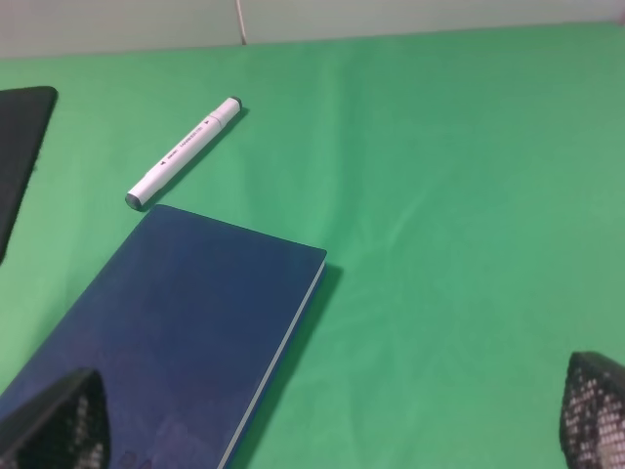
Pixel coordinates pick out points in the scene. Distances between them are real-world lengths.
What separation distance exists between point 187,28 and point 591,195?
1.451 feet

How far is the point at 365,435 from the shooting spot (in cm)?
37.4

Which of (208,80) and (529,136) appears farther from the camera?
(208,80)

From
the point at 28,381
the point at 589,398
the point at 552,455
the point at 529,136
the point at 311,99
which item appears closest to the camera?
the point at 589,398

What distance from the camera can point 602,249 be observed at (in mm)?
454

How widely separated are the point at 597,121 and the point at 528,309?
8.88 inches

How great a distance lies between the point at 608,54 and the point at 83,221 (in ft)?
1.757

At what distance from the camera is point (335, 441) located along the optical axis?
37.2 centimetres

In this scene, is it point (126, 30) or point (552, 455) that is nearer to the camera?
point (552, 455)

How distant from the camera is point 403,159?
53.2 cm

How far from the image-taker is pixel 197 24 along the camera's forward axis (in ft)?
2.125

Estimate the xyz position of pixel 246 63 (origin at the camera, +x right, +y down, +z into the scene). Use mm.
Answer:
(-73, -186, 643)

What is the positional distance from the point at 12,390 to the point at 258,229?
0.683 ft

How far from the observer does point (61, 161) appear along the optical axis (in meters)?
0.557

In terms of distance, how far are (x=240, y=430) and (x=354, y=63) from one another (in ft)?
1.344

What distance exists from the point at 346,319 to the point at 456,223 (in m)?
0.126

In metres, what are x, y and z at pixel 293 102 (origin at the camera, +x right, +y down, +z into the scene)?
(-0.021, -0.133, 0.594)

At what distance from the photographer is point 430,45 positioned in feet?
2.110

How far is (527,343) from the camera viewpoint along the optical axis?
0.407 meters

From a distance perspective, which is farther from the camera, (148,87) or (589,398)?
(148,87)

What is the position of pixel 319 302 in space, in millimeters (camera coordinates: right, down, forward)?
(4, 50, 439)

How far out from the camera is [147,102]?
1.998 feet

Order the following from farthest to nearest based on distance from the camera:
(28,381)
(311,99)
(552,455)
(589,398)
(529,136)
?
(311,99)
(529,136)
(28,381)
(552,455)
(589,398)
